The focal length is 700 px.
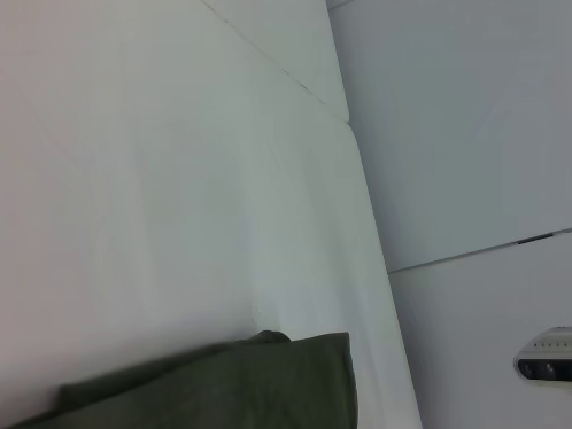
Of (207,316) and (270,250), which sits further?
(270,250)

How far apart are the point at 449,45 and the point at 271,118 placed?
368 millimetres

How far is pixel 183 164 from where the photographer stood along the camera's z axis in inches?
17.80

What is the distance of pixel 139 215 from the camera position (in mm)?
391

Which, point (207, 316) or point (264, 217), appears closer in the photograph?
point (207, 316)

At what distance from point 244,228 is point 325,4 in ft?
1.79

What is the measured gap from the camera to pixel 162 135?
438mm

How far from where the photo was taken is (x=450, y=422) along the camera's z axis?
2.792 ft

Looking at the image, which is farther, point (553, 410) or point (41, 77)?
point (553, 410)

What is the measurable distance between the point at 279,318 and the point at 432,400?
0.41m

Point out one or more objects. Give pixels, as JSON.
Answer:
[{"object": "shirt", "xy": [207, 413]}]

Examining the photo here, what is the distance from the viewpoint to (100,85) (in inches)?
15.31

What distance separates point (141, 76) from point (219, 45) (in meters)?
0.14

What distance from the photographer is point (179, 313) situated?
402 mm

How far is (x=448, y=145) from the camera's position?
884mm

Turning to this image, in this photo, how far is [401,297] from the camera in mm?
891

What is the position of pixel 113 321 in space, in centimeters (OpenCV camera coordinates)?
(-8.4, 5.2, 34.4)

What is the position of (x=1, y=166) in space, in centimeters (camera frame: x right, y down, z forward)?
(-12.2, -2.1, 30.2)
